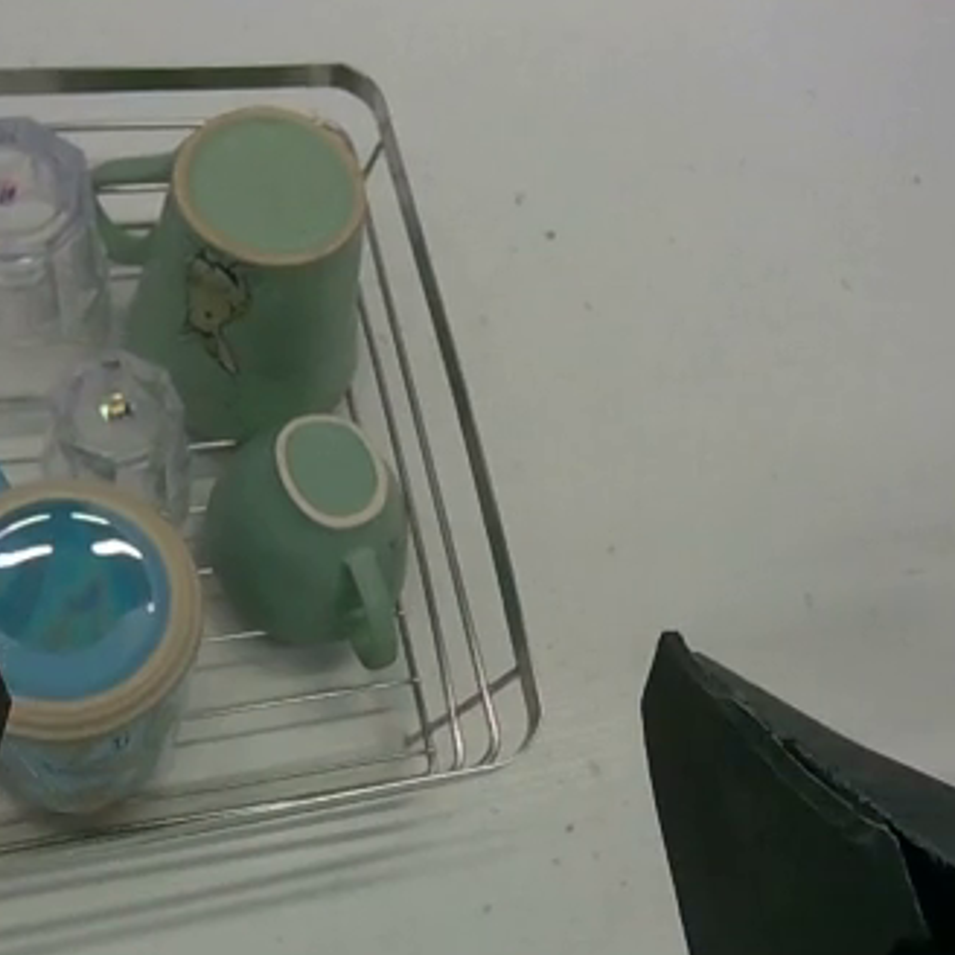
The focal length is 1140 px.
Relative to my gripper, is the tall mint mug at (246, 307) on the left or the right? Use a full sentence. For alignment with the tall mint mug at (246, 307), the direction of travel is left.
Is the blue mug at (65, 577) located on the left relative to the gripper in this image? Yes.
How far are the tips of the gripper jaws from the mint-green mug at (304, 525)? Use a full sentence. The mint-green mug at (304, 525) is located 28 centimetres from the end effector's fingertips.
